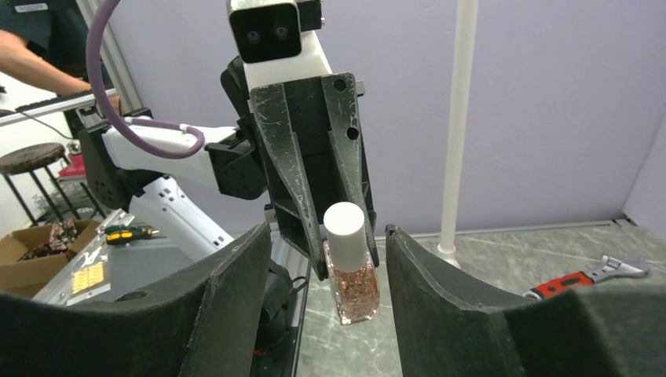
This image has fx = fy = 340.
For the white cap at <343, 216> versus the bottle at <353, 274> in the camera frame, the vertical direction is up.
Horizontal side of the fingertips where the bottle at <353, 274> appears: right
